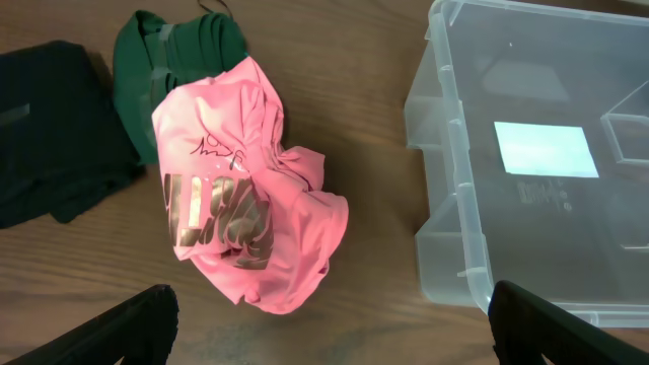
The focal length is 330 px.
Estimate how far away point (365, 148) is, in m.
0.379
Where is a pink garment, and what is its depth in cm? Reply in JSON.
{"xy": [258, 224], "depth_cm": 26.2}
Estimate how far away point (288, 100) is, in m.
0.390
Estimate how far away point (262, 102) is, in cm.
30.7
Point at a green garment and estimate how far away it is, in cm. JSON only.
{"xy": [169, 55], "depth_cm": 34.6}
